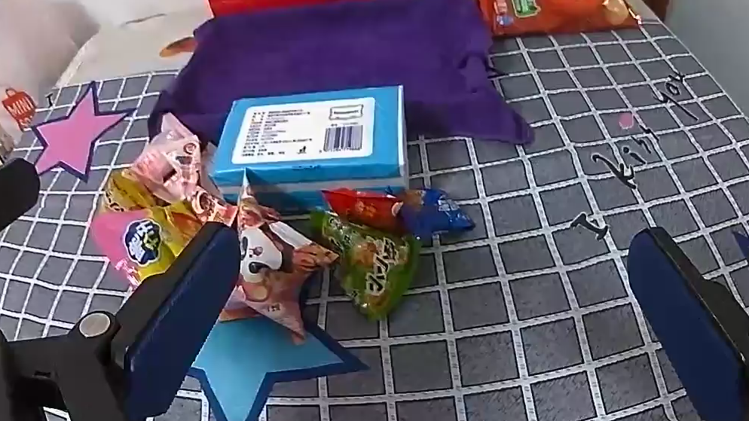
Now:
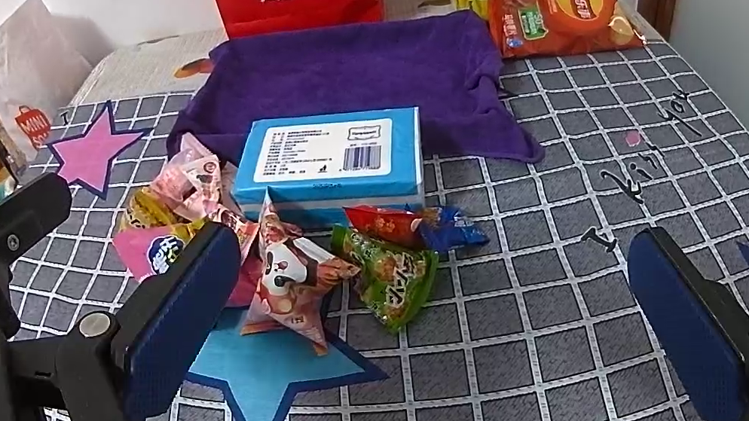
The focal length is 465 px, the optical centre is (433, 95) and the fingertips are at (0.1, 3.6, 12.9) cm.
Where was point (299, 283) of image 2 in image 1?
[274, 269]
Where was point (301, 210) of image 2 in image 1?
[280, 193]
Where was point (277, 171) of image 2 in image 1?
[256, 152]
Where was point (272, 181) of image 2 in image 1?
[250, 163]
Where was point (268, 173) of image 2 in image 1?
[247, 154]
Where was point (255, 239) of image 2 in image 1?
[234, 223]
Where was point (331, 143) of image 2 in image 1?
[311, 123]
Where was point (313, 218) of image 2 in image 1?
[291, 200]
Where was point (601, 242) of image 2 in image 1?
[592, 228]
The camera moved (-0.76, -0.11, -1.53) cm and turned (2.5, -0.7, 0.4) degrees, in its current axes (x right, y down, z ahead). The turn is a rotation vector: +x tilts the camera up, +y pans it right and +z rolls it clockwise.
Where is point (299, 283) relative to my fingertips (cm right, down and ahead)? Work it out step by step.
Match in image 1: (274, 269)
Lens distortion: too large to triangulate
Depth: about 27.0 cm
Right of the camera: about -8.5 cm
Down from the camera: about 12.0 cm
From the fingertips = (right, down, depth) - fingertips = (-8.5, 12.0, 27.0) - (0.1, 3.6, 12.9) = (-8.6, 8.4, 14.1) cm
Would the fingertips close on that exact spot? no
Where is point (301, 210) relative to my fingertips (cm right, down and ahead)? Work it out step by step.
Match in image 1: (280, 193)
Lens distortion: too large to triangulate
Depth: about 36.1 cm
Right of the camera: about -10.7 cm
Down from the camera: about 9.4 cm
From the fingertips = (right, down, depth) - fingertips = (-10.7, 9.4, 36.1) - (0.1, 3.6, 12.9) = (-10.8, 5.8, 23.2) cm
Would the fingertips close on that exact spot? no
